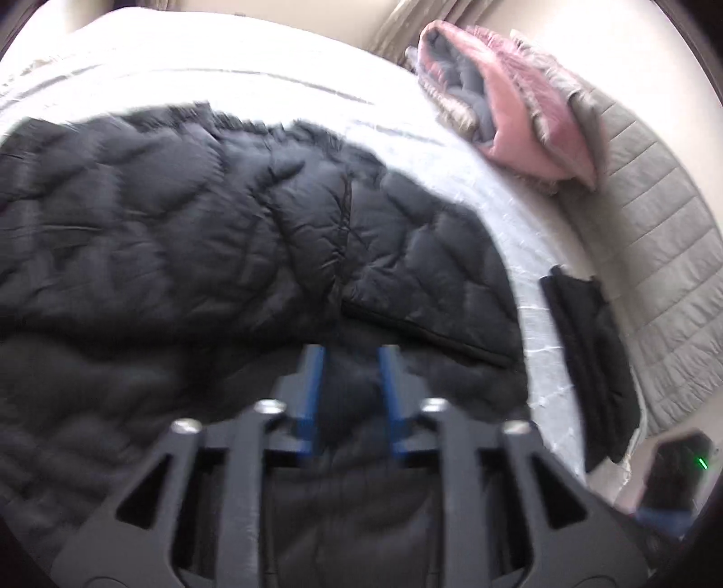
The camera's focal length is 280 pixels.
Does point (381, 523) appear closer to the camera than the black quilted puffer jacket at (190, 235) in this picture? Yes.
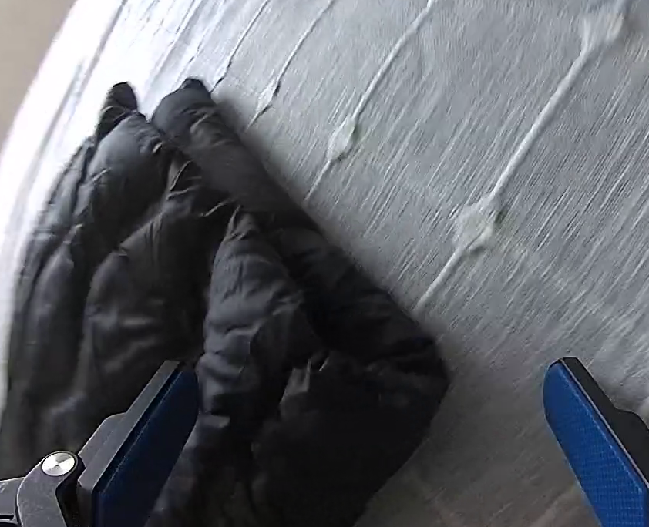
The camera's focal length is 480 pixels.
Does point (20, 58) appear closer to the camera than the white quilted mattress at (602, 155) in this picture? No.
